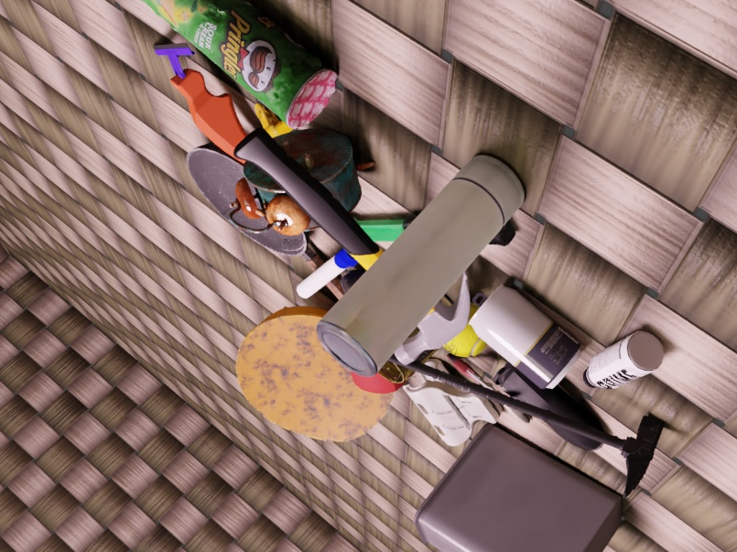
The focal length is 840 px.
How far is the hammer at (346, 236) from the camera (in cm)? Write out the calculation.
Opposite edges: (242, 139), (437, 304)
Physical span across the line of sight ≈ 26.5 cm
Span in pixels = √((437 - 242)² + (304 - 139)²) = 255 px
Depth = focal length × physical span / span in pixels = 840 × 26.5 / 255 = 87.3 cm
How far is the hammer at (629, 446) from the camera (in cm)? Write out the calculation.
Opposite edges: (400, 364), (628, 495)
Physical span across the line of sight ≈ 29.5 cm
Span in pixels = √((628 - 400)² + (495 - 364)²) = 263 px
Depth = focal length × physical span / span in pixels = 840 × 29.5 / 263 = 94.2 cm
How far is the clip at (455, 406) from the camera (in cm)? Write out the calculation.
Opposite edges: (415, 373), (467, 440)
Physical span across the line of sight ≈ 12.2 cm
Span in pixels = √((467 - 415)² + (440 - 373)²) = 85 px
Depth = focal length × physical span / span in pixels = 840 × 12.2 / 85 = 120.6 cm
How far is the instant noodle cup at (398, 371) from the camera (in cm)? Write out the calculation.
Opposite edges: (453, 303), (385, 379)
Physical span across the line of sight ≈ 12.9 cm
Span in pixels = √((453 - 385)² + (379 - 303)²) = 102 px
Depth = focal length × physical span / span in pixels = 840 × 12.9 / 102 = 106.2 cm
